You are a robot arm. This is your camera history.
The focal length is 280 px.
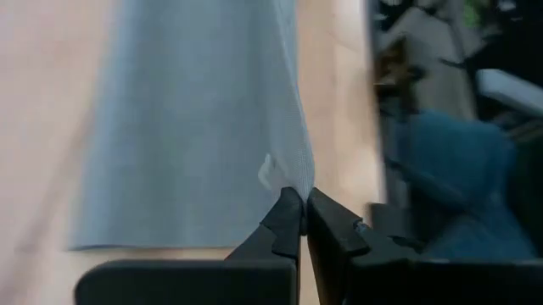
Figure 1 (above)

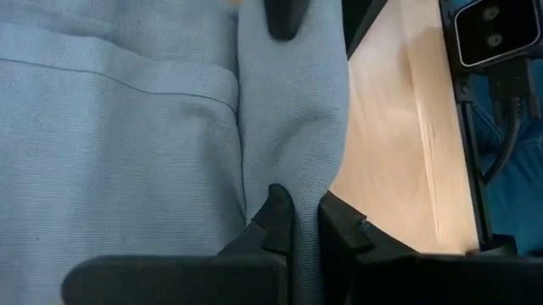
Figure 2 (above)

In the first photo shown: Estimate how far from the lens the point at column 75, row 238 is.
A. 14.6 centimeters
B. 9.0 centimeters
A
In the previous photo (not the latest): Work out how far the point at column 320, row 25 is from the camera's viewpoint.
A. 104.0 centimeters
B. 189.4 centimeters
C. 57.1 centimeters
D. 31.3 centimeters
D
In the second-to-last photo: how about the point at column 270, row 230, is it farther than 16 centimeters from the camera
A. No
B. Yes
A
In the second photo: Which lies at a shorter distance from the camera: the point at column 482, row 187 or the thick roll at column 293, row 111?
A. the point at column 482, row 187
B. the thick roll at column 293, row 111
B
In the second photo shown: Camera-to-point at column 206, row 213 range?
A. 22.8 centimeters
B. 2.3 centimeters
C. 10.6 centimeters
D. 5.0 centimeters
C
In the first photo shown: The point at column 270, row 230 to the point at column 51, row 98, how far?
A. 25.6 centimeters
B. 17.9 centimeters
B
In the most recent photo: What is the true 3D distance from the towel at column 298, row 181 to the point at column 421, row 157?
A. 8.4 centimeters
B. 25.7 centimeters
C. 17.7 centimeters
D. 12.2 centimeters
D
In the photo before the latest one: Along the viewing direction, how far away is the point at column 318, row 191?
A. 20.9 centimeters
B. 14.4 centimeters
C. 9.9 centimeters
C
